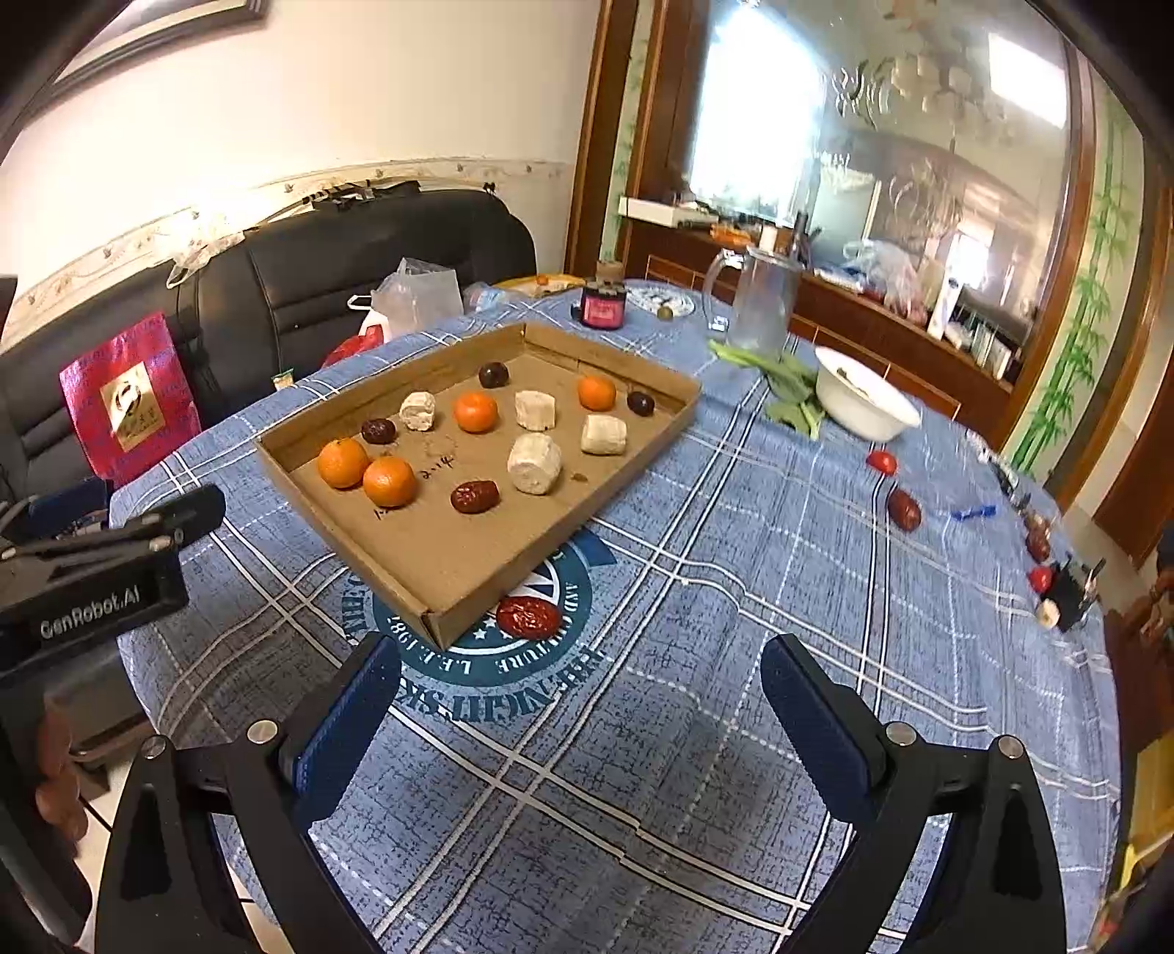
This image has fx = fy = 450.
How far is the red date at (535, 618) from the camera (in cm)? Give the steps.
True size ≈ 3.2 cm
Edge pixels: (496, 618), (561, 618)
Apparent size = 561 - 496 = 65 px
Distance = focal length * true size / apparent size = 450 * 3.2 / 65 = 22.2 cm
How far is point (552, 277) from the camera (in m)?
1.39
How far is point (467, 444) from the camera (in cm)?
32.7
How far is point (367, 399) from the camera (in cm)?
32.6
